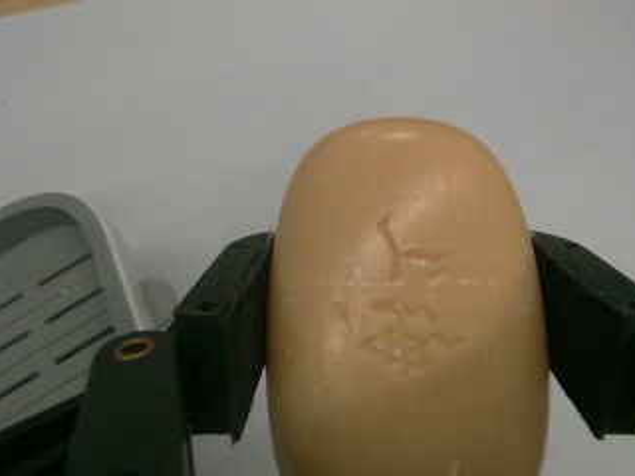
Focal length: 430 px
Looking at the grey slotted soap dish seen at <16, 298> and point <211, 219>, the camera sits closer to the grey slotted soap dish seen at <16, 298>.
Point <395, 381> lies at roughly 71 mm from the camera.
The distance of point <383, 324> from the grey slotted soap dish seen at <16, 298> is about 156 mm.
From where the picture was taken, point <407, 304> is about 75 mm away.
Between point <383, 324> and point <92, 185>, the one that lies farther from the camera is point <92, 185>.
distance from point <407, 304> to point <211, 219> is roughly 168 mm
